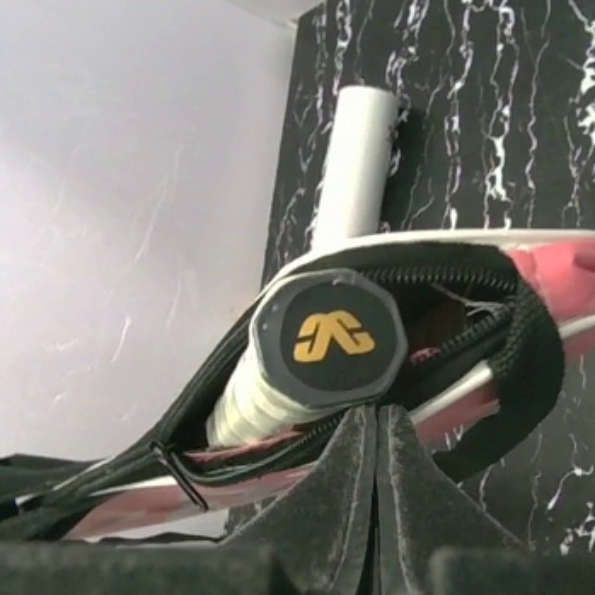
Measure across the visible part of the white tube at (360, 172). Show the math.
Physical size ≈ 6.6 cm
Opposite edges: (324, 166), (386, 177)
Apparent size = √((386 - 324)² + (177 - 166)²) = 63 px
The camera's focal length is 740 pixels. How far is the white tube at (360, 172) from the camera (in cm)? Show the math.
Depth = focal length × physical size / apparent size = 740 × 6.6 / 63 = 77.5 cm
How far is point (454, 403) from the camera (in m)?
0.156
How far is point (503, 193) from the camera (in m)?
0.652
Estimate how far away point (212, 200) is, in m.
0.982
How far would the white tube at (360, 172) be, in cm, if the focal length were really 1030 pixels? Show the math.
Depth = focal length × physical size / apparent size = 1030 × 6.6 / 63 = 107.9 cm
